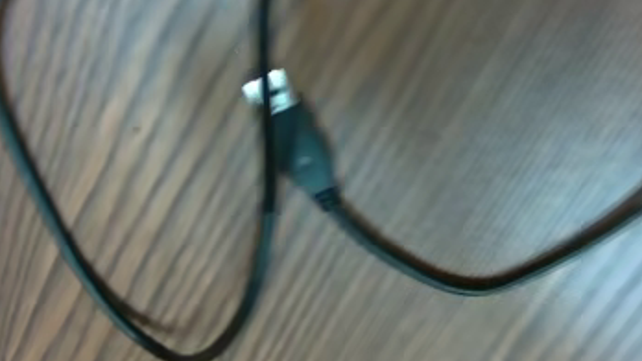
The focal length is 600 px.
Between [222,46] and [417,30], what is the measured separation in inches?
2.35

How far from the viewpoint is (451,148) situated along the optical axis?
7.73 inches

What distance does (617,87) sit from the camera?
0.188 metres

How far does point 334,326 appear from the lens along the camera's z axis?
221 millimetres

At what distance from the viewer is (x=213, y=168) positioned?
0.201m

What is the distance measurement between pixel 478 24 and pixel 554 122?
0.134 feet

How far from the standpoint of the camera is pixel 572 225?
0.672ft

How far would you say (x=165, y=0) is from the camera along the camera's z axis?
18.3 cm

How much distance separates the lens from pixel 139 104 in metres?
0.194

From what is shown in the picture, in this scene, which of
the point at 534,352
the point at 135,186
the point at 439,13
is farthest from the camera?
the point at 534,352

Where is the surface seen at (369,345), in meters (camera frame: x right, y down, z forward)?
(0.019, 0.063, 0.224)

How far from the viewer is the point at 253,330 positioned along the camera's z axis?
0.223 meters

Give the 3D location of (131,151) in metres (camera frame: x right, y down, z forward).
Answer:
(-0.062, -0.009, 0.199)

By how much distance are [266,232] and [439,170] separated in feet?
0.207

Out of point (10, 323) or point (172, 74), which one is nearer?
point (172, 74)

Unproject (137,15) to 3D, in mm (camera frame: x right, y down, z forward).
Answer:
(-55, -49, 184)

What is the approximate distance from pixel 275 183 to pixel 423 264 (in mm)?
60

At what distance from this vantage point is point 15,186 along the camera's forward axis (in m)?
0.205

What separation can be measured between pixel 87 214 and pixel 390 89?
11.1 centimetres

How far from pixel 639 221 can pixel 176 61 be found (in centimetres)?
16.4

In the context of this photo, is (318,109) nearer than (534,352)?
Yes

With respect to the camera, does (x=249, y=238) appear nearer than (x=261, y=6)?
No

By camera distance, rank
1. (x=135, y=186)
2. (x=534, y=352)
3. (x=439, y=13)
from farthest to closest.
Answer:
1. (x=534, y=352)
2. (x=135, y=186)
3. (x=439, y=13)
